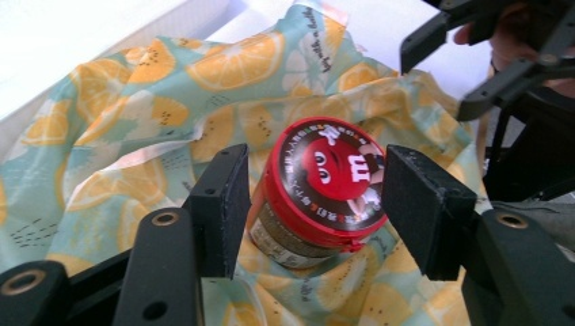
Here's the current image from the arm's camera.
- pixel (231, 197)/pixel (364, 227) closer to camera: pixel (231, 197)
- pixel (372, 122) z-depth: 210 mm
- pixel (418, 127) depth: 204 mm
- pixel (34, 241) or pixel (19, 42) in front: pixel (34, 241)
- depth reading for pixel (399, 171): 92 mm
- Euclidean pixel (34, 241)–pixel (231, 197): 110 mm
